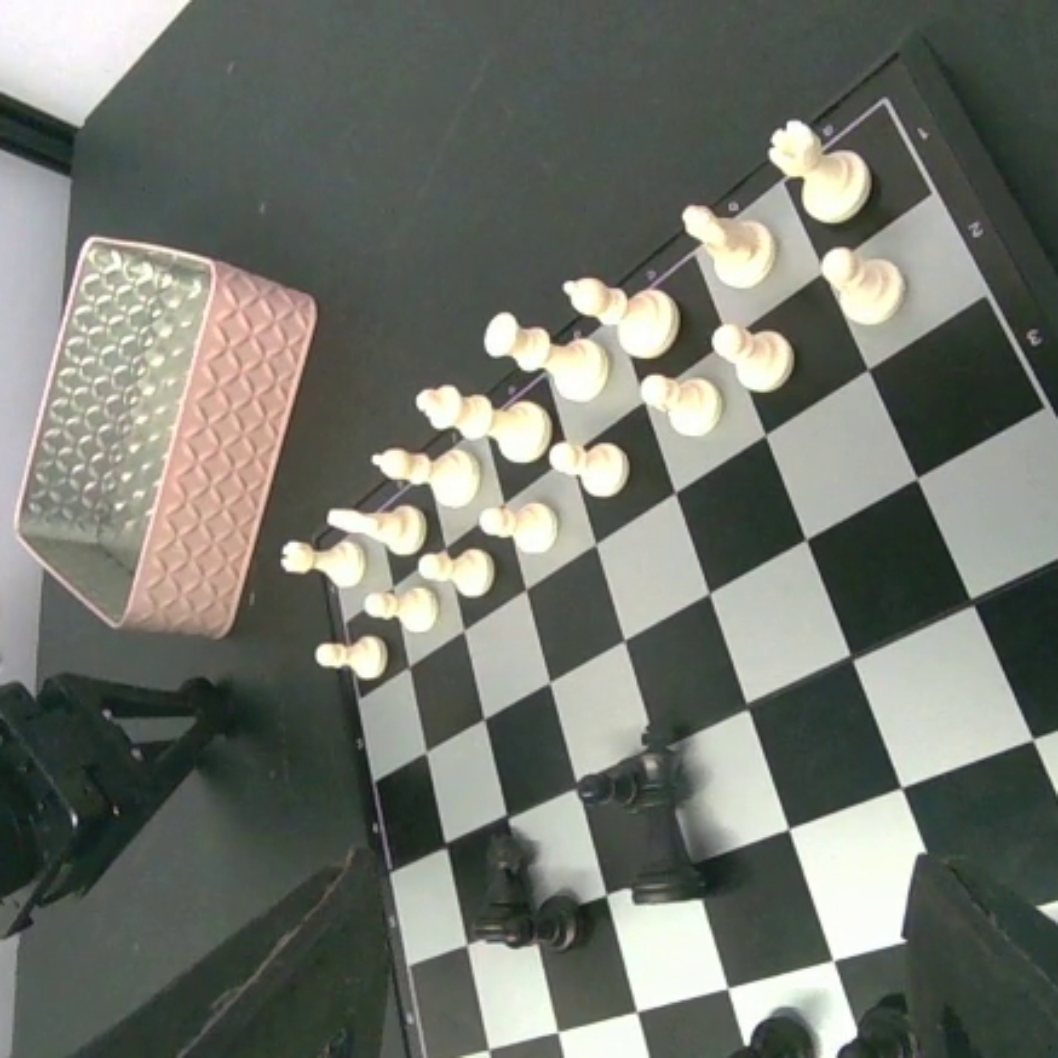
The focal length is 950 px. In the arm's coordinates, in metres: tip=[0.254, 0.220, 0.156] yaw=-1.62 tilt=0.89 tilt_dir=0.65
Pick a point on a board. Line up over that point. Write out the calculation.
Board: pixel (921, 611)
Spot straight below the gripper: (1039, 831)
Offset right in the image ≈ -0.022 m
Offset up in the image ≈ 0.048 m
Image right, in the arm's axes = (cos(yaw), sin(yaw)) = (cos(-1.62), sin(-1.62)) = (-0.049, -0.999)
Image up, in the arm's axes = (-sin(yaw), cos(yaw)) = (0.999, -0.049)
Move = offset right * image right + offset up * image up = -0.022 * (-0.049, -0.999) + 0.048 * (0.999, -0.049) = (0.049, 0.020) m
Goal = tip + move = (0.254, 0.220) + (0.049, 0.020) = (0.303, 0.240) m
Length of the move = sqrt(0.049^2 + 0.020^2) = 0.053 m
Lined up to begin with (within 0.02 m)? 0.053 >= 0.02, so no
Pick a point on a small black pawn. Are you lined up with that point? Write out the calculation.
Small black pawn: pixel (780, 1054)
Spot straight below the gripper: (1039, 831)
Offset right in the image ≈ -0.060 m
Offset up in the image ≈ -0.053 m
Image right, in the arm's axes = (cos(yaw), sin(yaw)) = (cos(-1.62), sin(-1.62)) = (-0.049, -0.999)
Image up, in the arm's axes = (-sin(yaw), cos(yaw)) = (0.999, -0.049)
Move = offset right * image right + offset up * image up = -0.060 * (-0.049, -0.999) + (-0.053) * (0.999, -0.049) = (-0.050, 0.063) m
Goal = tip + move = (0.254, 0.220) + (-0.050, 0.063) = (0.204, 0.283) m
Length of the move = sqrt((-0.050)^2 + 0.063^2) = 0.080 m
Lined up (within 0.02 m)? 0.080 >= 0.02, so no
